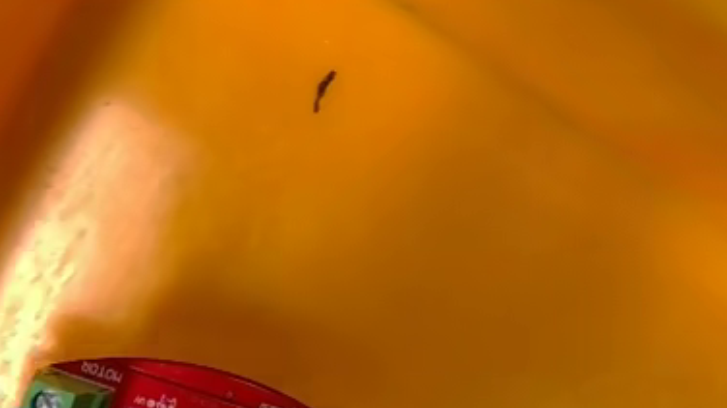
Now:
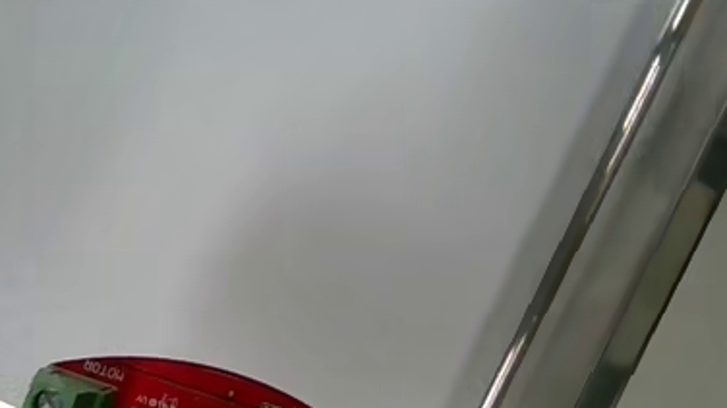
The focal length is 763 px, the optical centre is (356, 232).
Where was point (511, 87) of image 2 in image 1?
out of view
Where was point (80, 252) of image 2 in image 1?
out of view
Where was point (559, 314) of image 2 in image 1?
out of view
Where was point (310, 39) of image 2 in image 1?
out of view
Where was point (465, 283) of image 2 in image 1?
out of view
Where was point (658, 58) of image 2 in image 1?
out of view
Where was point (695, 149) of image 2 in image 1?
out of view
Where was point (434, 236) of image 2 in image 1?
out of view
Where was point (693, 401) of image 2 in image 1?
out of view
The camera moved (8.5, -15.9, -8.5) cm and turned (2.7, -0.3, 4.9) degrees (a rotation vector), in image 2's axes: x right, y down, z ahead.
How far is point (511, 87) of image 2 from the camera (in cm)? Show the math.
Same point in image 1: out of view, so can't triangulate
Depth: about 21.9 cm
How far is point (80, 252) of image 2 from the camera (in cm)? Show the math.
Same point in image 1: out of view, so can't triangulate
Depth: about 21.1 cm
